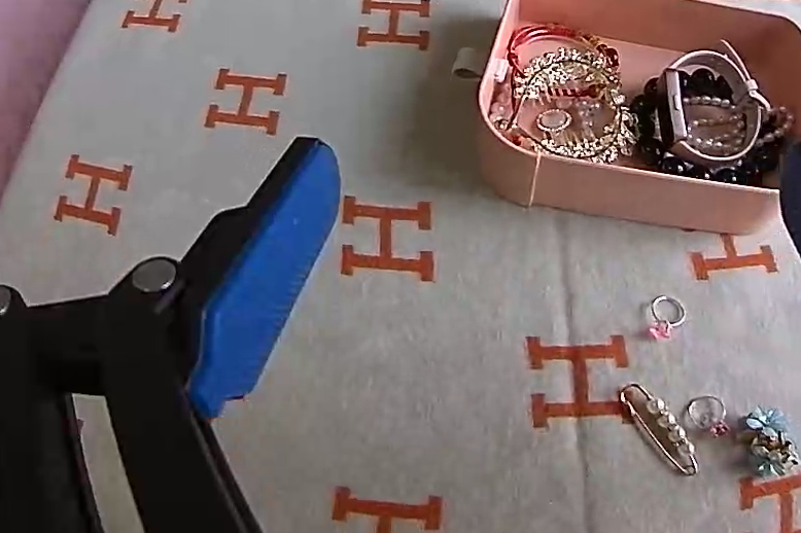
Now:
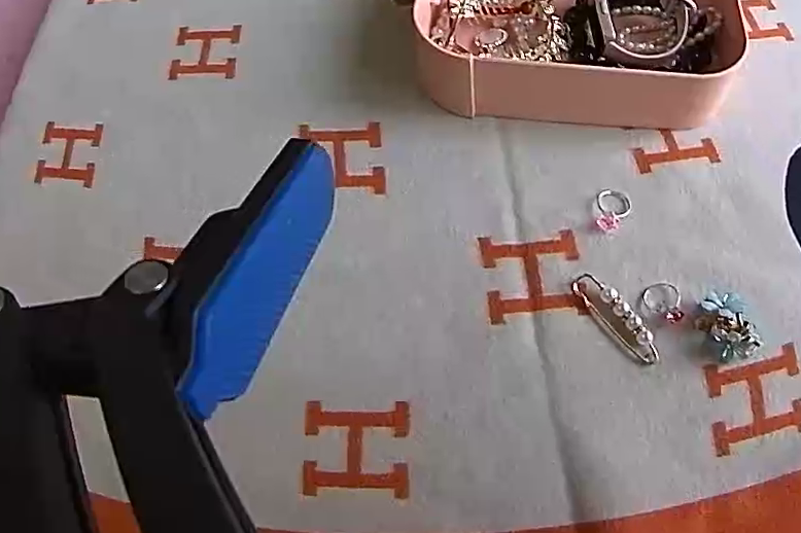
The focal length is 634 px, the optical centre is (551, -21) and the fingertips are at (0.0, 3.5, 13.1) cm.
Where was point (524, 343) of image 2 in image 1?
[565, 448]
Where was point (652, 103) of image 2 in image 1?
[716, 207]
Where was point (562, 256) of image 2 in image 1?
[611, 363]
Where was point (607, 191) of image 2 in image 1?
[663, 298]
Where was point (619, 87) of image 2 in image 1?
[685, 191]
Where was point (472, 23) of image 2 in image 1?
[535, 104]
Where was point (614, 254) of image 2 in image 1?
[663, 364]
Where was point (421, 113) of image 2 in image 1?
[475, 197]
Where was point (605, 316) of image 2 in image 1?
[649, 426]
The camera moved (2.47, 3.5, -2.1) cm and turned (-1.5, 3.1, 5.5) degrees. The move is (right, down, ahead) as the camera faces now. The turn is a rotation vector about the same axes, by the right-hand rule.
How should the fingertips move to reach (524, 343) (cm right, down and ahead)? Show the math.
Same point in image 1: (565, 448)
Lens distortion: too large to triangulate
Depth by eye ≈ 24.2 cm
Right of the camera ≈ -1.2 cm
Down from the camera ≈ 15.8 cm
Offset = (right, down, depth) − fingertips = (-1.2, 15.8, 24.2) − (0.0, 3.5, 13.1) = (-1.2, 12.3, 11.1) cm
Would closing now pinch that exact spot? no
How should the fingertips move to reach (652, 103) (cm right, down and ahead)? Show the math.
Same point in image 1: (716, 207)
Lens distortion: too large to triangulate
Depth by eye ≈ 31.6 cm
Right of the camera = (x − centre x) × depth ÷ focal length = (652 − 551) × 31.6 ÷ 634 = 5.0 cm
Down from the camera = (y − centre y) × depth ÷ focal length = (103 − (-21)) × 31.6 ÷ 634 = 6.2 cm
Offset = (right, down, depth) − fingertips = (5.0, 6.2, 31.6) − (0.0, 3.5, 13.1) = (5.0, 2.7, 18.5) cm
Would closing now pinch that exact spot? no
